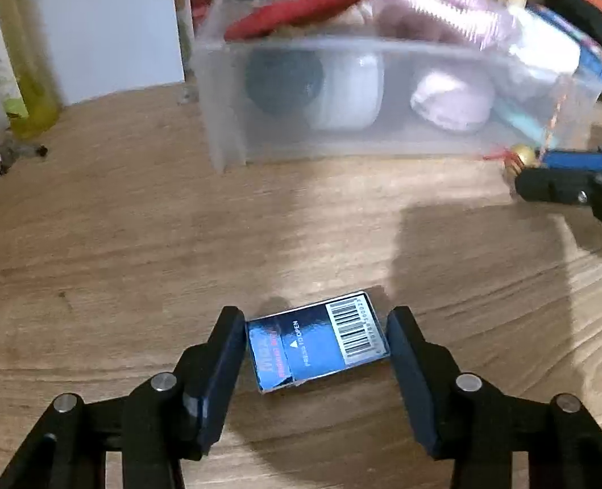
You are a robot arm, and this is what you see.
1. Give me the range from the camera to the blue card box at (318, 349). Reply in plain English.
The camera depth at the blue card box at (318, 349) is 12.0 cm.
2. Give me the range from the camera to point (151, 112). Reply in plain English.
The camera depth at point (151, 112) is 22.9 cm.
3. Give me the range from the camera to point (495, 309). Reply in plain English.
The camera depth at point (495, 309) is 14.3 cm.
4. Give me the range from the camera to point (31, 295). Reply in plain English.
The camera depth at point (31, 295) is 14.1 cm.
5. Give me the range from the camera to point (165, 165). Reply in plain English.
The camera depth at point (165, 165) is 19.5 cm.
